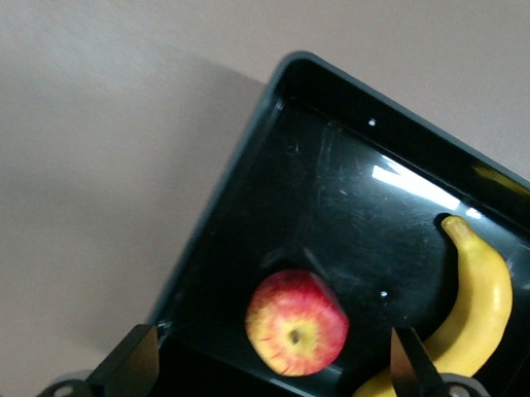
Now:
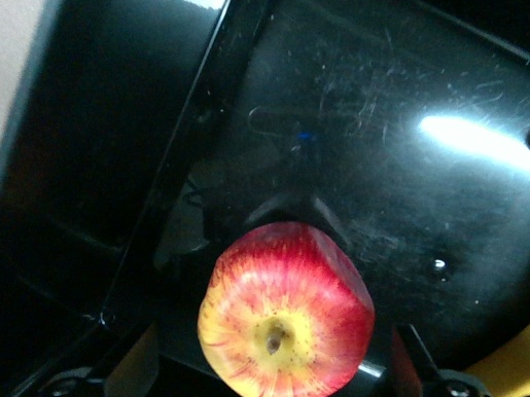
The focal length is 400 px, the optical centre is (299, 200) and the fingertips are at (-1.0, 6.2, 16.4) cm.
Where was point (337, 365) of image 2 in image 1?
[328, 350]
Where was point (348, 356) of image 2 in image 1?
[334, 345]
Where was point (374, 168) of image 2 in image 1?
[346, 236]
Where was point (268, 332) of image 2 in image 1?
[292, 332]
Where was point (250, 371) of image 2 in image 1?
[282, 354]
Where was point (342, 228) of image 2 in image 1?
[325, 272]
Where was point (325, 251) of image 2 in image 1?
[322, 287]
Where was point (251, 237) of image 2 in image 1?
[278, 279]
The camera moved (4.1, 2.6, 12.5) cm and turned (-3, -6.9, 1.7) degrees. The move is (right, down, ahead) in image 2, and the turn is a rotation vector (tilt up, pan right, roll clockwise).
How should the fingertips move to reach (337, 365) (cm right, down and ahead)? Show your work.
Match in image 1: (328, 350)
Lens distortion: small
With the camera's turn undone = (328, 350) rotated by (3, 6.9, -1.7) degrees = (380, 327)
Shift in x = 380 − 337 = 43 px
Pixels from centre = 380 − 299 = 81 px
Depth = (focal length × move right − pixels from centre × move ahead) / shift = (400 × 4.1 − 81 × 12.5) / 43 = (1640 − 1012.5) / 43 = 627.5 / 43 = 14.6 cm
Right of the camera = (x − centre x) × depth / focal length = (337 − 299) × 14.6 / 400 = 1.4 cm
Down from the camera = (y − centre y) × depth / focal length = (365 − 200) × 14.6 / 400 = 6.0 cm
From the fingertips = (right, down, depth) − fingertips = (1.4, 6.0, 14.6) − (-1.0, 6.2, 16.4) = (2.4, -0.2, -1.8) cm
Is that point where the fingertips would close? maybe
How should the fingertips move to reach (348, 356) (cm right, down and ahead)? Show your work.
Match in image 1: (334, 345)
Lens distortion: small
With the camera's turn undone = (334, 345) rotated by (3, 6.9, -1.7) degrees = (386, 322)
Shift in x = 386 − 348 = 38 px
Pixels from centre = 386 − 299 = 87 px
Depth = (focal length × move right − pixels from centre × move ahead) / shift = (400 × 4.1 − 87 × 12.5) / 38 = (1640 − 1087.5) / 38 = 552.5 / 38 = 14.5 cm
Right of the camera = (x − centre x) × depth / focal length = (348 − 299) × 14.5 / 400 = 1.8 cm
Down from the camera = (y − centre y) × depth / focal length = (356 − 200) × 14.5 / 400 = 5.7 cm
From the fingertips = (right, down, depth) − fingertips = (1.8, 5.7, 14.5) − (-1.0, 6.2, 16.4) = (2.8, -0.5, -1.9) cm
Is that point where the fingertips would close? maybe
